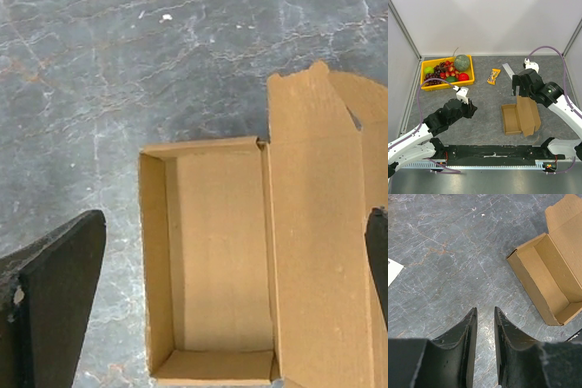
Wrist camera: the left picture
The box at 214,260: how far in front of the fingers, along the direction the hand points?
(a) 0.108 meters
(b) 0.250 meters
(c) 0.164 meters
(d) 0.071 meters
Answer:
a
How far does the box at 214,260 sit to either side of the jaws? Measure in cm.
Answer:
left: 1.9 centimeters
